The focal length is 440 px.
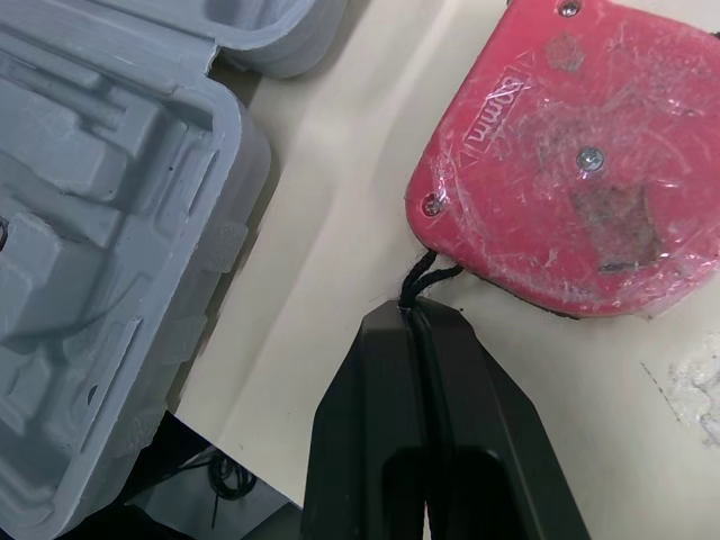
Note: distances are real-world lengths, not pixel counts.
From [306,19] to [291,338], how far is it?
0.075 m

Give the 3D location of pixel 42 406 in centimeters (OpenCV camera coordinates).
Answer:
(-9.2, 3.9, 12.4)

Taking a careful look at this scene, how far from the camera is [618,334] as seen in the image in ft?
0.297

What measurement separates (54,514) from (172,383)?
0.038 m

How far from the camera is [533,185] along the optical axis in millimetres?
84

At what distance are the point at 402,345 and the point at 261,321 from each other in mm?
51

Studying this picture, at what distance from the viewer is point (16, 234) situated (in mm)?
117

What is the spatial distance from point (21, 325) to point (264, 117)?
85 millimetres

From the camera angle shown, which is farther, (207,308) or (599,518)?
(207,308)

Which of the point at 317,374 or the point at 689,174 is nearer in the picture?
the point at 689,174

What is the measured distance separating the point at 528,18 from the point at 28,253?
13.3 centimetres

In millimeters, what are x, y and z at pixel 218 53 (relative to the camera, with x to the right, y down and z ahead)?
(-35, -53, 106)

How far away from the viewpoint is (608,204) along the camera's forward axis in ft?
0.263

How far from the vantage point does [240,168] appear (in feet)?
0.319

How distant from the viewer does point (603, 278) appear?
80 mm

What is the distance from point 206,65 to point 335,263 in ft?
0.185

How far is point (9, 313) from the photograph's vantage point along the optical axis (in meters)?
0.115

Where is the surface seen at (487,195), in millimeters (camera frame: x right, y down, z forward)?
(24, -15, 86)

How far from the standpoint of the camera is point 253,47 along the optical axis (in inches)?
3.91

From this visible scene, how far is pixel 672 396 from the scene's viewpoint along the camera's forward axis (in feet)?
0.286
